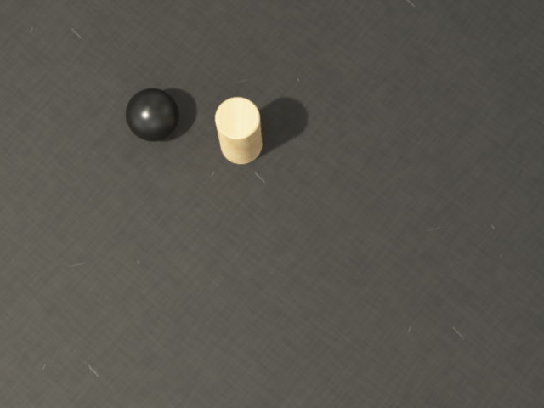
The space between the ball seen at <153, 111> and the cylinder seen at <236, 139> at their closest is 33 millimeters.
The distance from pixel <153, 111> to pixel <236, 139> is 71 millimeters.
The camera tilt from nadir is 15 deg.
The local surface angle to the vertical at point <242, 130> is 90 deg.
